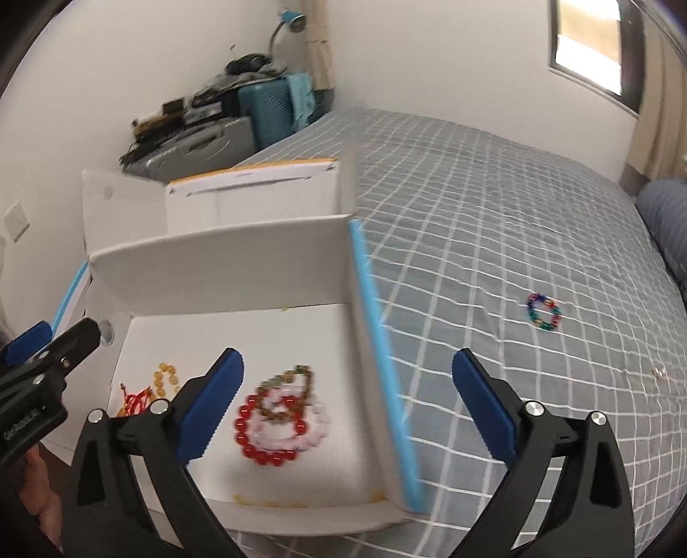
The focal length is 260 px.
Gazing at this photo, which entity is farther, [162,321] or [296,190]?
[296,190]

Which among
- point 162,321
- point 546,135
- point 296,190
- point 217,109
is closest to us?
point 162,321

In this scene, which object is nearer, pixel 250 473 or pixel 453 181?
pixel 250 473

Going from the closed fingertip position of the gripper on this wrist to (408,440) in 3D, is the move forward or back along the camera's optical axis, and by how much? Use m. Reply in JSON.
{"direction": "back", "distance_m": 0.020}

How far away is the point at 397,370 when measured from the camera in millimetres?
252

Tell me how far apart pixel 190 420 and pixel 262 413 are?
17.0 cm

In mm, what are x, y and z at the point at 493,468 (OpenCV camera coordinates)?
(133, 176, 174)

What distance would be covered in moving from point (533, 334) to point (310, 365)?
27.6 centimetres

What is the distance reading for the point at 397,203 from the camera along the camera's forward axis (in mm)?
522

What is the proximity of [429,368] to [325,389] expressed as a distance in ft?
0.350

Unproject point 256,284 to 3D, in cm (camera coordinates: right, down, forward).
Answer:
(-10.2, 0.5, 27.6)

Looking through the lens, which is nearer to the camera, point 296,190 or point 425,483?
point 425,483

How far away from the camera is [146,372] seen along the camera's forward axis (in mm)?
234

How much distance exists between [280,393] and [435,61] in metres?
1.230

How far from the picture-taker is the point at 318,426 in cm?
21.2

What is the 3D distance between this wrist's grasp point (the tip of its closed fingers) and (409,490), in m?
0.076

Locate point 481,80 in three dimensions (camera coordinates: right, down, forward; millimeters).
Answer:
(532, -816, 755)

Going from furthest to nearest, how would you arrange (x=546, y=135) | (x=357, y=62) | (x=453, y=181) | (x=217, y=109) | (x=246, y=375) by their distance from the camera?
(x=357, y=62) → (x=546, y=135) → (x=217, y=109) → (x=453, y=181) → (x=246, y=375)

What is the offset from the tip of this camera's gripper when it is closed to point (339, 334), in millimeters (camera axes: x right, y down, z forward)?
(-13, 23, 154)

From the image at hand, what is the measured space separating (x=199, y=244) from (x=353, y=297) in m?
0.171

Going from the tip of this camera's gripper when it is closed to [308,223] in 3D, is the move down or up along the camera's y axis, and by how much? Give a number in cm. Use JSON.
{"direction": "up", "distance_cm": 8.7}

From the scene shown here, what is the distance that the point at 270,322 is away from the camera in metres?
0.293

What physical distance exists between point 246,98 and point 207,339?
888mm

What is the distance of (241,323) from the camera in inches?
11.45

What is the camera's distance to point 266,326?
0.952ft

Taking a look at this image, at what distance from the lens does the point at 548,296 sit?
0.326 m

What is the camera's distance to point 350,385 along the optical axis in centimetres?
24.3
